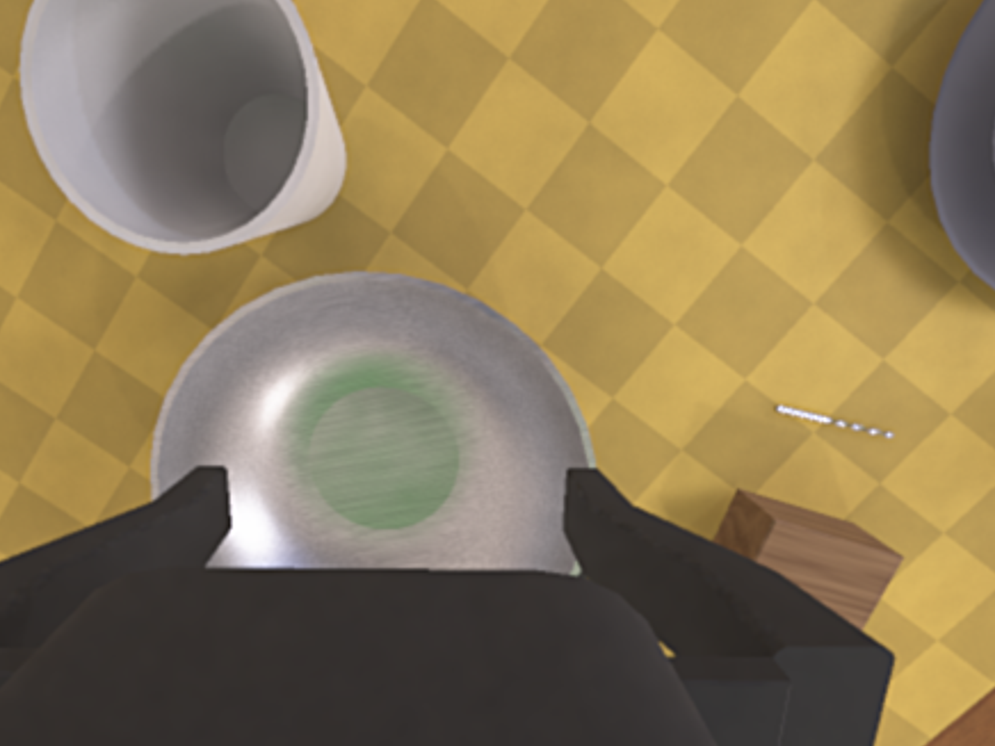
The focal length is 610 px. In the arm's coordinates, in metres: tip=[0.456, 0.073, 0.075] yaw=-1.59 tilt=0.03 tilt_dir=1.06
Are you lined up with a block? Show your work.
Block: at (811, 553)
Going straight down, the gripper lands at: (419, 396)
Gap right in the image ≈ 0.170 m
Gap up in the image ≈ -0.060 m
Image right, in the arm's axes = (cos(yaw), sin(yaw)) = (cos(-1.59), sin(-1.59)) = (-0.019, -1.000)
Image up, in the arm's axes = (-sin(yaw), cos(yaw)) = (1.000, -0.019)
Move = gap right × image right + gap up × image up = 0.170 × (-0.019, -1.000) + (-0.060) × (1.000, -0.019) = (-0.063, -0.169) m
Target = tip + move = (0.456, 0.073) + (-0.063, -0.169) = (0.393, -0.096) m
Distance to move = √((-0.063)² + (-0.169)²) = 0.180 m
Lined up (within 0.02 m)? 0.180 ≥ 0.02, so no
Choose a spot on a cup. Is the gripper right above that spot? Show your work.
Cup: at (176, 90)
Going straight down, the gripper lands at: (419, 396)
Gap right in the image ≈ -0.084 m
Gap up in the image ≈ 0.122 m
Image right, in the arm's axes = (cos(yaw), sin(yaw)) = (cos(-1.59), sin(-1.59)) = (-0.019, -1.000)
Image up, in the arm's axes = (-sin(yaw), cos(yaw)) = (1.000, -0.019)
Move = gap right × image right + gap up × image up = -0.084 × (-0.019, -1.000) + 0.122 × (1.000, -0.019) = (0.124, 0.082) m
Target = tip + move = (0.456, 0.073) + (0.124, 0.082) = (0.580, 0.155) m
Distance to move = √(0.124² + 0.082²) = 0.149 m
Lined up (within 0.02 m)? 0.149 ≥ 0.02, so no
